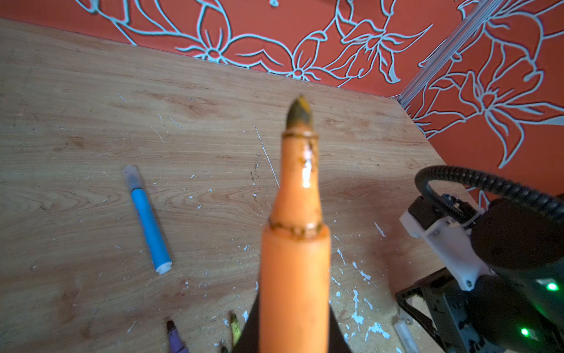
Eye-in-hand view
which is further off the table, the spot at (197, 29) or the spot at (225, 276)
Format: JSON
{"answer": "spot at (197, 29)"}

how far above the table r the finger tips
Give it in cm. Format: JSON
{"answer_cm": 16.5}

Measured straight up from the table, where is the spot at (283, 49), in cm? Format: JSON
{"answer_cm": 4.7}

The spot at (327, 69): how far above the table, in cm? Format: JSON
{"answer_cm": 2.7}

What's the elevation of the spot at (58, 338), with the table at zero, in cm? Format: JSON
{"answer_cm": 0.0}

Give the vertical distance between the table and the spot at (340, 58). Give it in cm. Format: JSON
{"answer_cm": 6.3}

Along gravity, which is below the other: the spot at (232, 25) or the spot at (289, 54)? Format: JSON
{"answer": "spot at (289, 54)"}

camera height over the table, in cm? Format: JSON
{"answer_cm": 26.5}

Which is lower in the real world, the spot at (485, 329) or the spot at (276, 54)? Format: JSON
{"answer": "spot at (276, 54)"}

